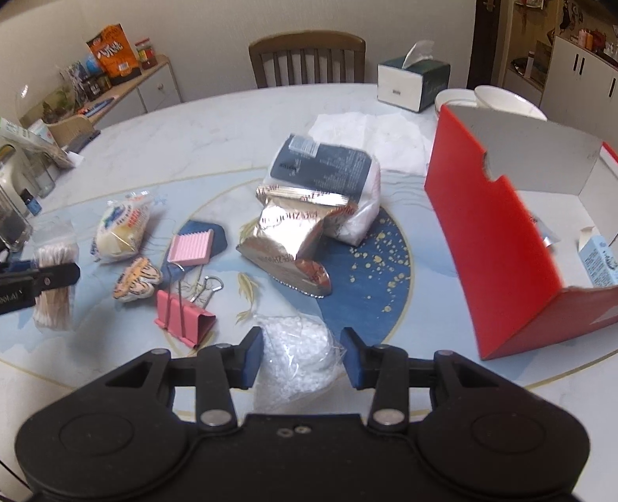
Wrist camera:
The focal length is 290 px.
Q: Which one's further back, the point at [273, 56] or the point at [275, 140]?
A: the point at [273, 56]
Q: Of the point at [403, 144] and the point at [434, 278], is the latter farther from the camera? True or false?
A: false
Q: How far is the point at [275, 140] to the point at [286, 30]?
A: 868 mm
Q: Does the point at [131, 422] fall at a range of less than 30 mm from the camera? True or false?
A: false
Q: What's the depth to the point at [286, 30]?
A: 908 mm
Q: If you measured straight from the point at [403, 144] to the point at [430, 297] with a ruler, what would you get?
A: 236 mm
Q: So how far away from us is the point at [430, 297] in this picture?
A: 233 mm
